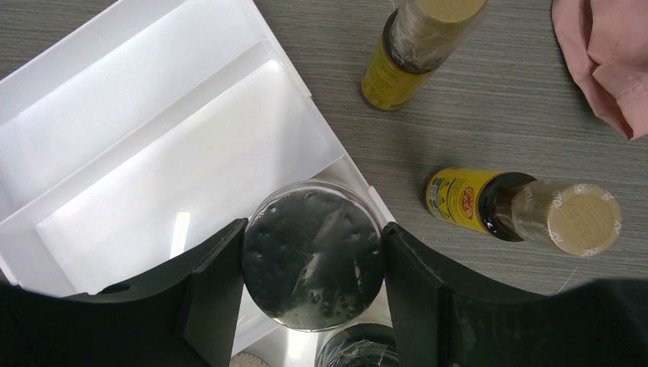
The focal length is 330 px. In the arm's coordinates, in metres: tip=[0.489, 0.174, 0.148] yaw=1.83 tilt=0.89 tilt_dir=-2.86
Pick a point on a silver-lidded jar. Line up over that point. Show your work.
Silver-lidded jar: at (313, 258)
Where the gripper would land: (313, 227)
Error right in the picture ≈ 0.001 m
Error up in the picture ≈ -0.009 m
Picture right, in the arm's axes = (cos(yaw), sin(yaw)) = (cos(1.83), sin(1.83)) = (-0.256, 0.967)
Picture up, in the arm's axes = (-sin(yaw), cos(yaw)) = (-0.967, -0.256)
Move = error right × picture right + error up × picture up = 0.001 × (-0.256, 0.967) + (-0.009) × (-0.967, -0.256) = (0.008, 0.003) m
Goal = tip + move = (0.489, 0.174) + (0.008, 0.003) = (0.497, 0.177) m
Length of the move = √(0.008² + 0.003²) = 0.009 m
Lined up to begin with (within 0.02 m)? 0.009 < 0.02, so yes
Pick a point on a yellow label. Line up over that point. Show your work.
Yellow label: at (455, 186)
Where the gripper would land: (313, 227)
Error right in the picture ≈ 0.087 m
Error up in the picture ≈ 0.018 m
Picture right, in the arm's axes = (cos(yaw), sin(yaw)) = (cos(1.83), sin(1.83)) = (-0.256, 0.967)
Picture up, in the arm's axes = (-sin(yaw), cos(yaw)) = (-0.967, -0.256)
Move = error right × picture right + error up × picture up = 0.087 × (-0.256, 0.967) + 0.018 × (-0.967, -0.256) = (-0.040, 0.080) m
Goal = tip + move = (0.489, 0.174) + (-0.040, 0.080) = (0.449, 0.254) m
Length of the move = √((-0.040)² + 0.080²) = 0.089 m
Lined up to begin with (within 0.02 m)? 0.089 ≥ 0.02, so no
